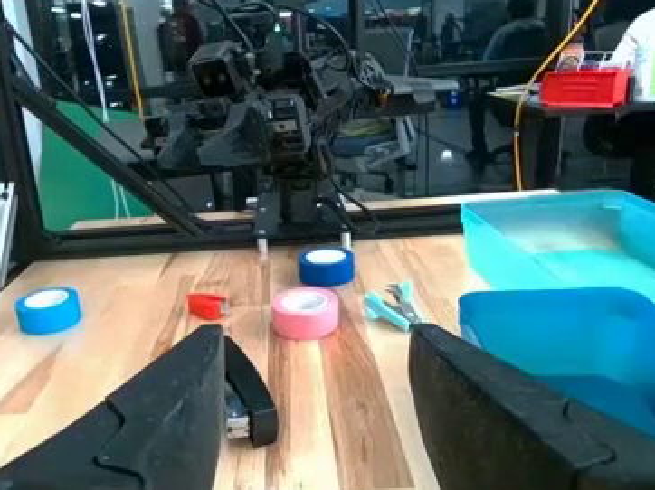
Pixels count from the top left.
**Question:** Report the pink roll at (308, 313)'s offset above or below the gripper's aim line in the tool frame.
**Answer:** down by 18.0 centimeters

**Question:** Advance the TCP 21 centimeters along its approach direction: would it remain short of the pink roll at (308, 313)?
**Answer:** yes

